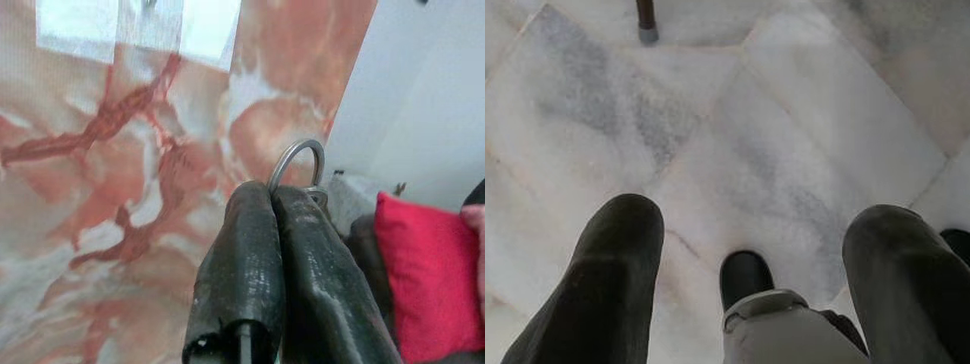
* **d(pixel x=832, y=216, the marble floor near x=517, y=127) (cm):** 42.7
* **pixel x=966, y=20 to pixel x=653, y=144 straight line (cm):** 43.6
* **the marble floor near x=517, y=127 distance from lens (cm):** 61.6
